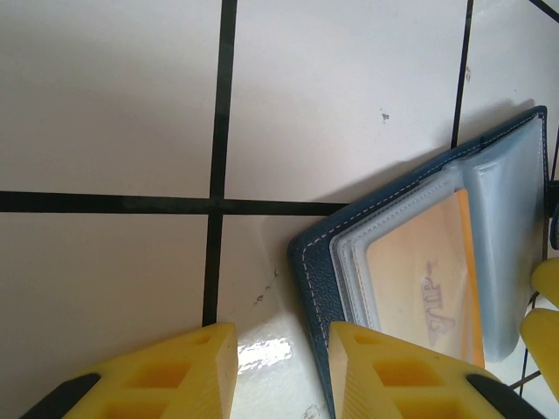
<question>how far forward must the claw go to be level with the card holder located at column 500, row 166
Options: 3.0 centimetres | 1.5 centimetres | 6.0 centimetres</question>
<answer>6.0 centimetres</answer>
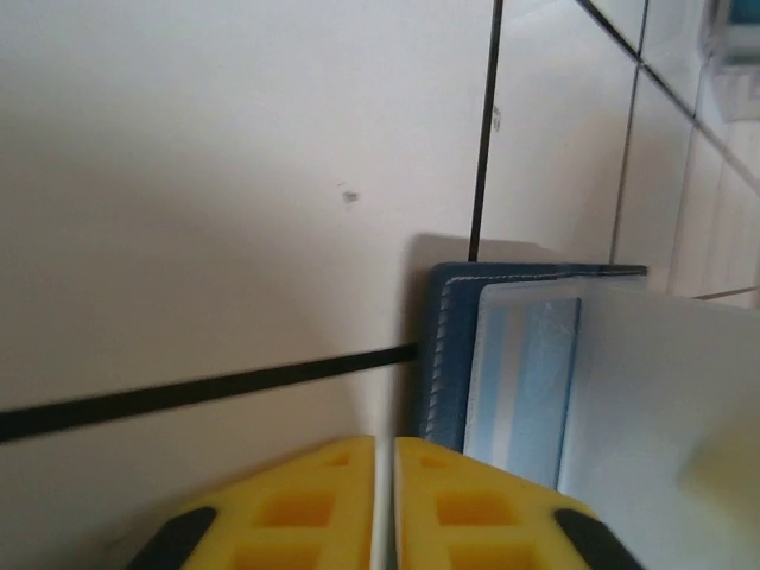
<question>how far forward must the claw go to be level with the blue card marked VIP
Options: 1.9 centimetres | 6.9 centimetres | 3.6 centimetres | 1.0 centimetres</question>
<answer>3.6 centimetres</answer>
